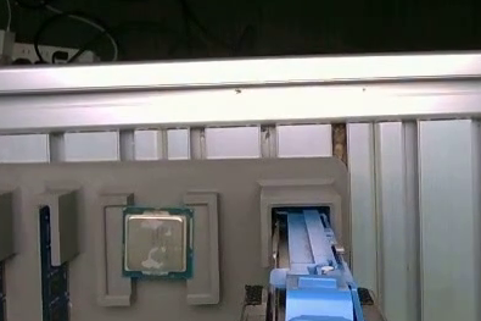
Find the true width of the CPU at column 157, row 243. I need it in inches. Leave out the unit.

1.4

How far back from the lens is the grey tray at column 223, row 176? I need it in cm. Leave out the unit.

26.4

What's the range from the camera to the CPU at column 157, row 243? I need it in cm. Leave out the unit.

25.1

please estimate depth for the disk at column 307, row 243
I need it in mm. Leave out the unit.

185

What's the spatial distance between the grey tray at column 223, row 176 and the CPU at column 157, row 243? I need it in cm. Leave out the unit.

4.9

